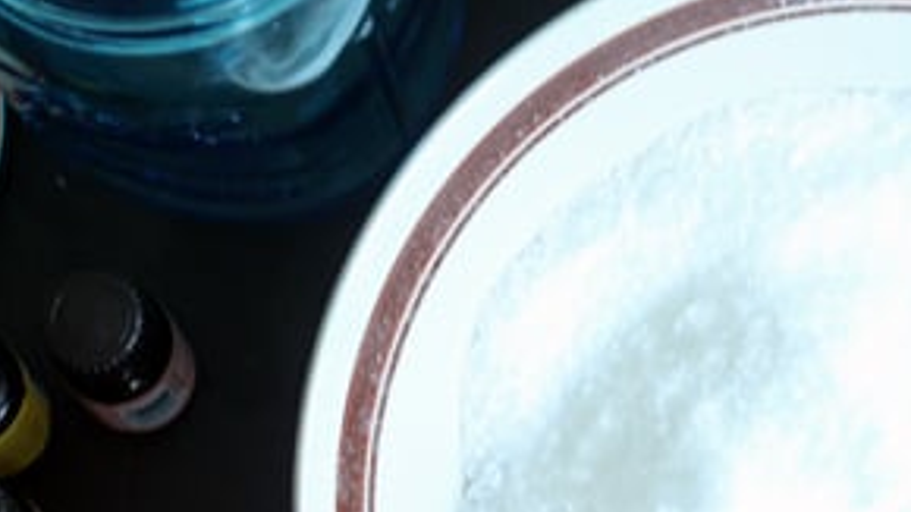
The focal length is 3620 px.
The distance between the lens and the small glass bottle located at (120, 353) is 73 cm.
